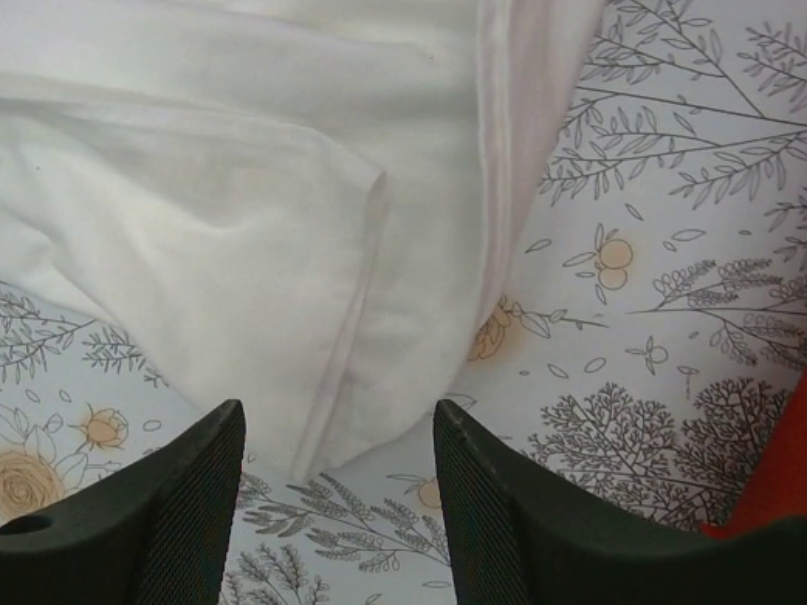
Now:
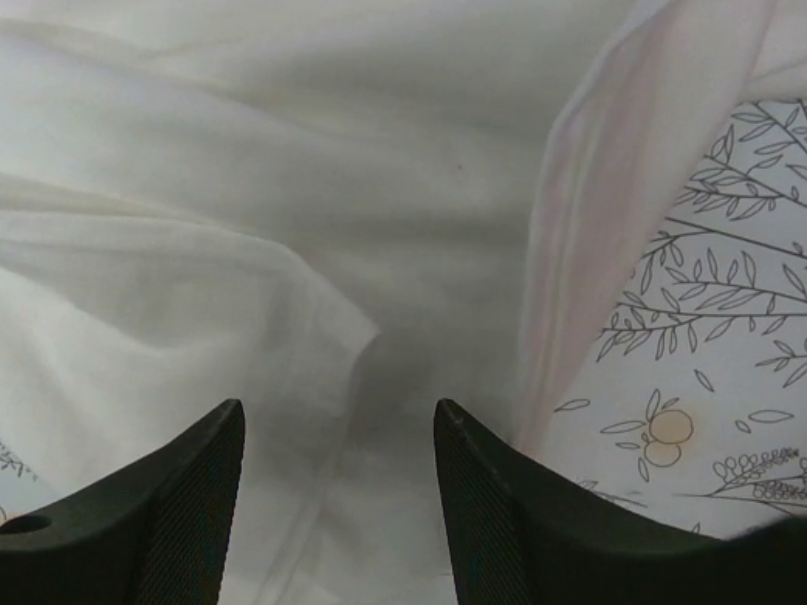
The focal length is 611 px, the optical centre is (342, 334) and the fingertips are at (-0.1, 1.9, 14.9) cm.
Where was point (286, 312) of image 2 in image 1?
[314, 184]
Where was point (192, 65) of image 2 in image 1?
[246, 4]
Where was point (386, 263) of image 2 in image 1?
[387, 136]
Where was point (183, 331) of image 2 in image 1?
[239, 210]
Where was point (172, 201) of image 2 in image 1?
[233, 103]
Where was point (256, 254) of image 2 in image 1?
[292, 138]
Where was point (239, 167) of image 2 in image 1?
[277, 69]
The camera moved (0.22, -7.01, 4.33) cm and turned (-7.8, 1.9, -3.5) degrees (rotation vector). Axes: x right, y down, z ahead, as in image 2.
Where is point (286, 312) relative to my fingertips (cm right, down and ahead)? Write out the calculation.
Same point in image 1: (314, 184)
Lens distortion: small
Without the rotation = (314, 184) rotated by (7.8, -1.9, 3.5) degrees = (304, 90)
Parallax in y = 90 - 312 = -222 px
Pixels from centre = 90 - 334 = -244 px
Depth = (focal length * move down - pixels from centre * move ahead) / parallax = (611 * (-7.01) - (-244) * 4.33) / (-222) = (-4283.11 - (-1056.52)) / (-222) = -3226.59 / (-222) = 14.5 cm
Right of the camera = (x - centre x) * depth / focal length = (286 - 342) * 14.5 / 611 = -1.3 cm
Down from the camera = (y - centre y) * depth / focal length = (312 - 334) * 14.5 / 611 = -0.5 cm
Offset = (right, down, depth) - fingertips = (-1.3, -0.5, 14.5) - (-0.1, 1.9, 14.9) = (-1.2, -2.4, -0.4) cm
Between the fingers? no
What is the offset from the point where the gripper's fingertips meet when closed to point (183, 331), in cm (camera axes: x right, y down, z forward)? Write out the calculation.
Same point in image 1: (239, 210)
Lens distortion: small
Without the rotation = (239, 210) rotated by (7.8, -1.9, 3.5) degrees = (224, 112)
Parallax in y = 112 - 331 = -219 px
Pixels from centre = 112 - 334 = -222 px
Depth = (focal length * move down - pixels from centre * move ahead) / parallax = (611 * (-7.01) - (-222) * 4.33) / (-219) = (-4283.11 - (-961.26)) / (-219) = -3321.85 / (-219) = 15.2 cm
Right of the camera = (x - centre x) * depth / focal length = (183 - 342) * 15.2 / 611 = -4.0 cm
Down from the camera = (y - centre y) * depth / focal length = (331 - 334) * 15.2 / 611 = -0.1 cm
Offset = (right, down, depth) - fingertips = (-4.0, -0.1, 15.2) - (-0.1, 1.9, 14.9) = (-3.9, -2.0, 0.3) cm
Between the fingers? no
